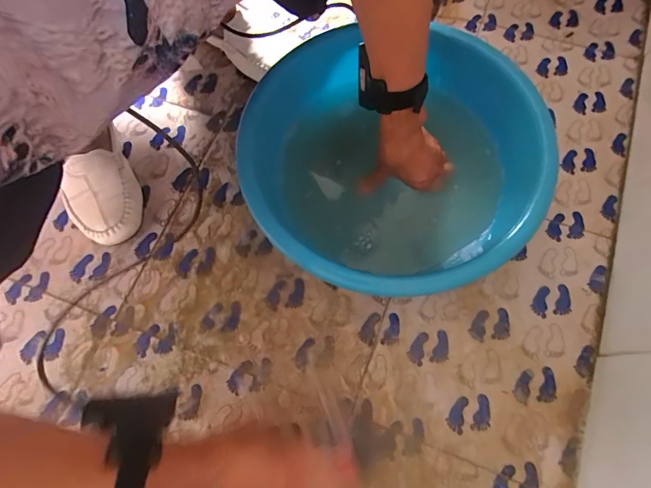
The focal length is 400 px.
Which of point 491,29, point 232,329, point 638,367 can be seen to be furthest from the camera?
point 491,29

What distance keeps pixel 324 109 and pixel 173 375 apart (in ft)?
1.179

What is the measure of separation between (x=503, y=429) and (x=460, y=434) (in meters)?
0.045

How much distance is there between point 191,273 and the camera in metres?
0.508

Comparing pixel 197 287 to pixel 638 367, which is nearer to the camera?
pixel 638 367

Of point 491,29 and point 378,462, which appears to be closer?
point 378,462

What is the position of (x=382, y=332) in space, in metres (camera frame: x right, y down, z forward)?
(0.067, 0.102, 0.465)

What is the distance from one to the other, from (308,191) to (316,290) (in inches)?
4.76

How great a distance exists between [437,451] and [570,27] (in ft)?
2.059

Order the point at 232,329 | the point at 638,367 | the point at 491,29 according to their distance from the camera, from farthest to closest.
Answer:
the point at 491,29, the point at 232,329, the point at 638,367

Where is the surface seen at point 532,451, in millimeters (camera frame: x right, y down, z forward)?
(215, 216, 408)

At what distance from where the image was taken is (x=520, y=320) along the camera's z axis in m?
0.450

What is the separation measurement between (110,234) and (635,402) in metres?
0.585

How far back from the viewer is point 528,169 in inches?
16.74

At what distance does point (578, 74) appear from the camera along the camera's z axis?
549 mm

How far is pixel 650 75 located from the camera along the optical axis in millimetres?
530

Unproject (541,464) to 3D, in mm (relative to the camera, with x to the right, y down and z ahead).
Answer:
(222, 226, 403)

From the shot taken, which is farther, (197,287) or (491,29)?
(491,29)

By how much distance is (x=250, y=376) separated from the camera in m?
0.462

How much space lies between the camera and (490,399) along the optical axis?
430mm

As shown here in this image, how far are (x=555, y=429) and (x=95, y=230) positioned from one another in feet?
1.858

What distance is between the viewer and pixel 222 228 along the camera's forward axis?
1.727 feet

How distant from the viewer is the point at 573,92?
0.541m
